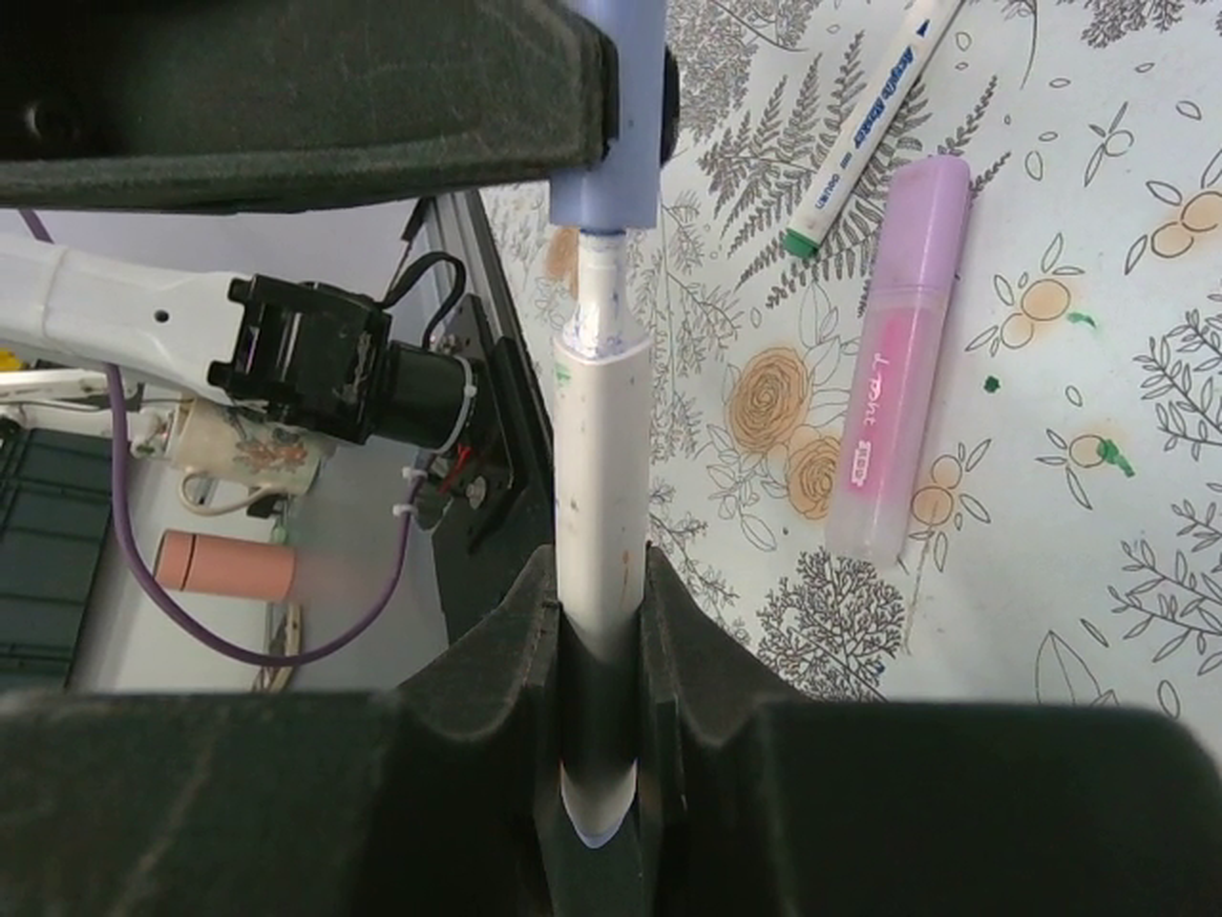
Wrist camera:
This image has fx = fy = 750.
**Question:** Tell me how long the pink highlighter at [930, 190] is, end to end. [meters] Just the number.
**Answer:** 0.116

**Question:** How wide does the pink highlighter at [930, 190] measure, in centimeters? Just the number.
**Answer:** 2.1

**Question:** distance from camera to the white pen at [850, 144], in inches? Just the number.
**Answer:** 9.9

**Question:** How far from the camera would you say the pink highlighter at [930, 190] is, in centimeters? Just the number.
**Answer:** 21.0

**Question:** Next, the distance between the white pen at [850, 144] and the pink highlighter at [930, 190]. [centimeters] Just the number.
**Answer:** 5.2

